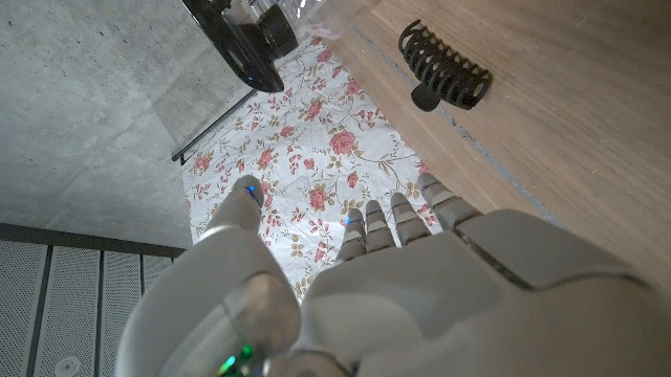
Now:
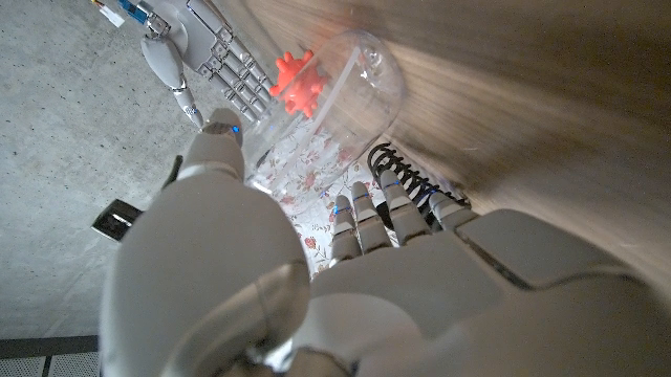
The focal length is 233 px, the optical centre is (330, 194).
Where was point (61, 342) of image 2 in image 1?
[62, 236]
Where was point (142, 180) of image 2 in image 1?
[142, 82]
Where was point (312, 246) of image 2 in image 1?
[311, 167]
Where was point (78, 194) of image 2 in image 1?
[76, 84]
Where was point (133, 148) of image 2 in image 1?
[135, 43]
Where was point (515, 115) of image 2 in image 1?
out of view
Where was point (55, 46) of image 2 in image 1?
out of view
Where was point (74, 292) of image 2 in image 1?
[73, 189]
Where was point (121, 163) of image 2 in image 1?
[121, 59]
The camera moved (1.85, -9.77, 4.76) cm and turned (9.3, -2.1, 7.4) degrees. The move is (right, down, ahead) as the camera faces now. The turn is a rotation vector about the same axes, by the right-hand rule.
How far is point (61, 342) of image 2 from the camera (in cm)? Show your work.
Same point in image 1: (62, 236)
Lens distortion: small, but non-square pixels can throw off triangulation
Estimated depth ≈ 111.1 cm
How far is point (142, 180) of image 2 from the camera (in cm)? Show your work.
Same point in image 1: (142, 82)
Lens distortion: small, but non-square pixels can throw off triangulation
Estimated depth ≈ 89.6 cm
